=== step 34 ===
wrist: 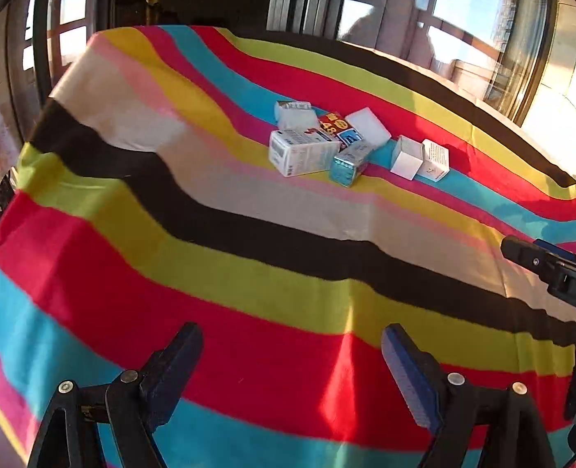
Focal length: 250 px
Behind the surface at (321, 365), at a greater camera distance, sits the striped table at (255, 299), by 29 mm.
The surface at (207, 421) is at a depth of 103 mm.
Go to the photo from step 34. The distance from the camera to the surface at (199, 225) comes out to 203 mm.
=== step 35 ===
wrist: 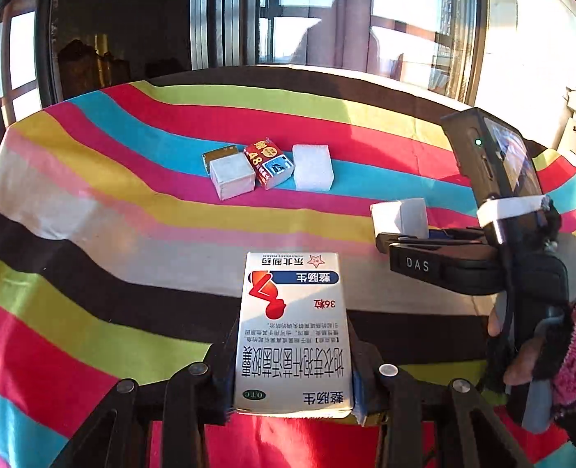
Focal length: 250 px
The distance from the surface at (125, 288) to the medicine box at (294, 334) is 178 mm.
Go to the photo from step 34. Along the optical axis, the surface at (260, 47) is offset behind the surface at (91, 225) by 216 mm.
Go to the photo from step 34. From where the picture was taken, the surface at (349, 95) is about 350 mm away.
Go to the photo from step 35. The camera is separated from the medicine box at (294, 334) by 87 mm.
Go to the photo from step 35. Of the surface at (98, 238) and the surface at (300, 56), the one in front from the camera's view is the surface at (98, 238).
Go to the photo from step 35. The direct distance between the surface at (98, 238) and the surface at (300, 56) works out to 606 mm.
